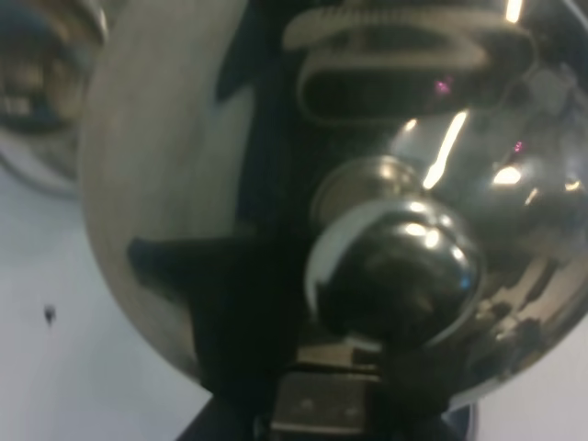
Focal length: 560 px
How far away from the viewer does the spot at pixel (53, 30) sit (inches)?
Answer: Around 8.4 in.
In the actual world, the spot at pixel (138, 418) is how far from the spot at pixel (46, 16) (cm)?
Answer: I get 17.2 cm.
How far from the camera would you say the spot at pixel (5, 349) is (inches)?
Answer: 10.1 in, roughly.
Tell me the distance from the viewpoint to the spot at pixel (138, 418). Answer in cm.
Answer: Its depth is about 25.4 cm.
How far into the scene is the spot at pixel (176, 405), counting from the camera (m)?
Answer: Roughly 0.252 m from the viewpoint.
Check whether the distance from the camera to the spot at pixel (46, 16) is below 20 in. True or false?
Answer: True.
